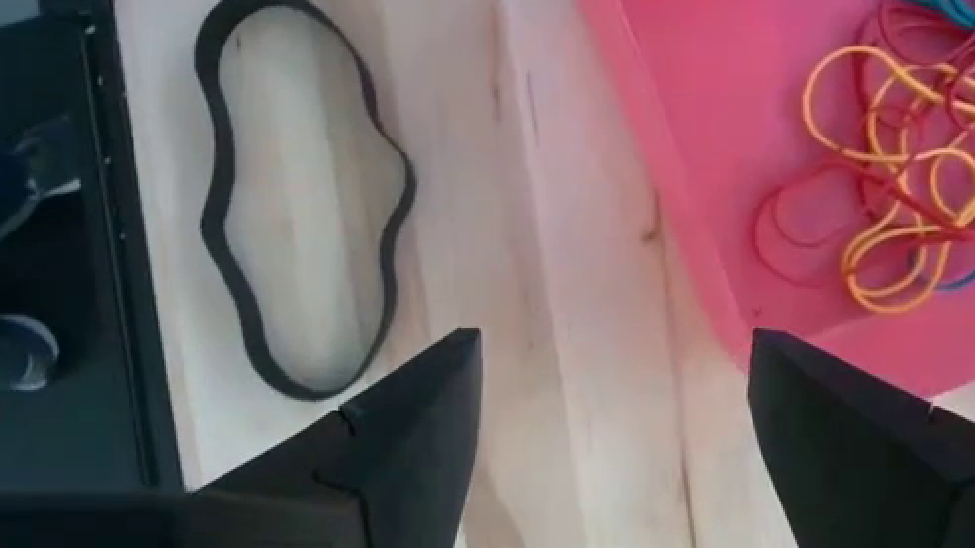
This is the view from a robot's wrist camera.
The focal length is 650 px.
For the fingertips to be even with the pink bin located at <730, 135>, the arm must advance 143 mm.
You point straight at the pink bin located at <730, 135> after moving 50 mm to the right and 13 mm up.
